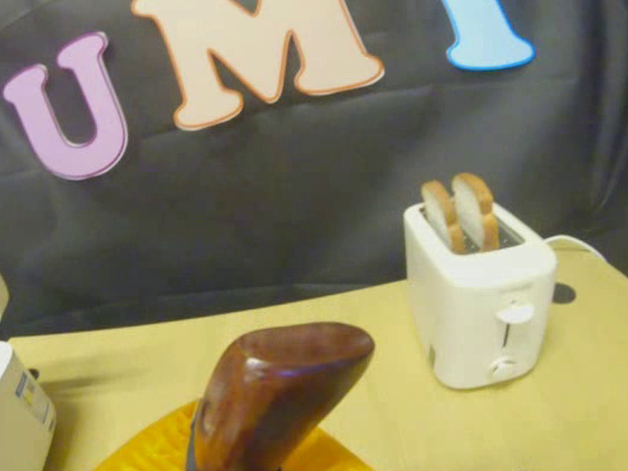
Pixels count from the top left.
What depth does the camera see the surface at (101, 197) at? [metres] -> around 0.642m
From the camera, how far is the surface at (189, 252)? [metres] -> around 0.716m
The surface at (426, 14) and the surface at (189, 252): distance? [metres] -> around 0.684m
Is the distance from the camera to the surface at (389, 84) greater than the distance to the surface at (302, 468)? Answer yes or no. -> yes
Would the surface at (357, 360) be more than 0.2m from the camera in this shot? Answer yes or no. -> no
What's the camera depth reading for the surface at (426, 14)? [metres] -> around 0.560m
